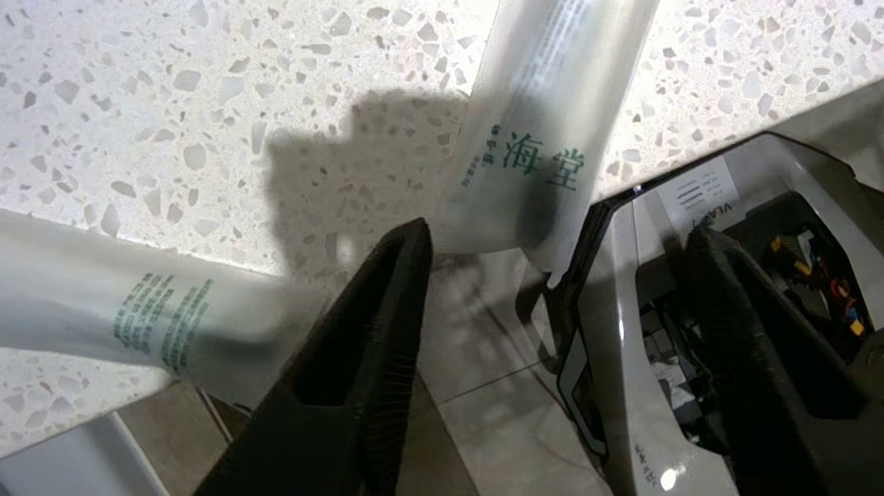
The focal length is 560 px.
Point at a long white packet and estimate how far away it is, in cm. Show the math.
Position in the image: (69, 290)
Opposite edges: (114, 361), (142, 246)
Apparent span = √((142 - 114)² + (361 - 246)²) = 118 px
True span ≈ 2.8 cm
Depth = focal length · true span / apparent span = 560 · 2.8 / 118 = 13.3 cm
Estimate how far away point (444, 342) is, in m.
1.049
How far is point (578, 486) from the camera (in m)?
1.130
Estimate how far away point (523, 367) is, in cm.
107.1
